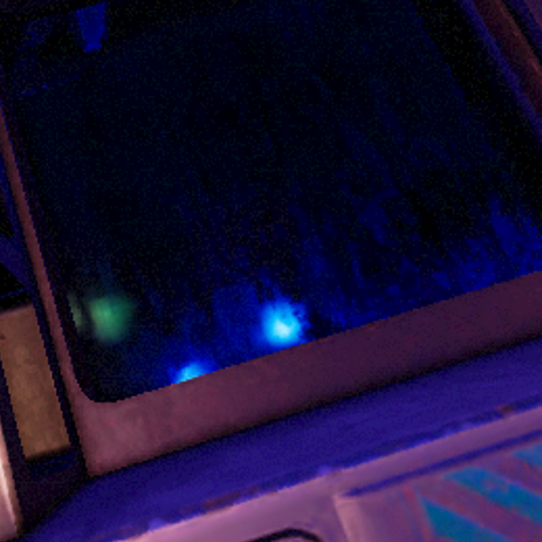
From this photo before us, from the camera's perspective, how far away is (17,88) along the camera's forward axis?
170 cm

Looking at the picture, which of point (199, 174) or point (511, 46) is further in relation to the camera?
point (511, 46)

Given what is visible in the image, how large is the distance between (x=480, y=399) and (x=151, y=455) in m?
0.61

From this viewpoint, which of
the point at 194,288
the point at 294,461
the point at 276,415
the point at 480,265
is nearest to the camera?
the point at 294,461

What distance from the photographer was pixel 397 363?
1312 millimetres

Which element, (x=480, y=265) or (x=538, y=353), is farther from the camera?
(x=480, y=265)

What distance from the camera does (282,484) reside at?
0.68 metres

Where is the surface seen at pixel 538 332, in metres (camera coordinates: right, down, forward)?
(0.50, 0.13, 1.37)

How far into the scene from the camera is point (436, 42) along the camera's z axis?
1877mm

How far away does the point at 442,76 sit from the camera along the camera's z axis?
183 cm

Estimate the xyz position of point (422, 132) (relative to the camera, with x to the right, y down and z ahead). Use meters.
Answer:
(0.35, -0.32, 1.76)

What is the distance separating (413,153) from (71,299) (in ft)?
2.93

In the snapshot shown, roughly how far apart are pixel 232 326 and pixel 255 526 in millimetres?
853

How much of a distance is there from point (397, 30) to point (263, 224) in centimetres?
66

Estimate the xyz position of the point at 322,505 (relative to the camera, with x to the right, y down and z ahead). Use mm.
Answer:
(50, 240, 671)

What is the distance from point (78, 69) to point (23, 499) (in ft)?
4.14

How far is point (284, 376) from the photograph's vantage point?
4.19ft

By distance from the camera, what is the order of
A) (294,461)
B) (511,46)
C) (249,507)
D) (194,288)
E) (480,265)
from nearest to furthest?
(249,507) < (294,461) < (194,288) < (480,265) < (511,46)

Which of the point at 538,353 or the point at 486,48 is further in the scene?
the point at 486,48

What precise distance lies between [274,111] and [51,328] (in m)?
0.82

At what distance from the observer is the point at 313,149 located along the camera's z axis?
1.71 meters

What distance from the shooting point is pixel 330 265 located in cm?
158

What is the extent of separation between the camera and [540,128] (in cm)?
173
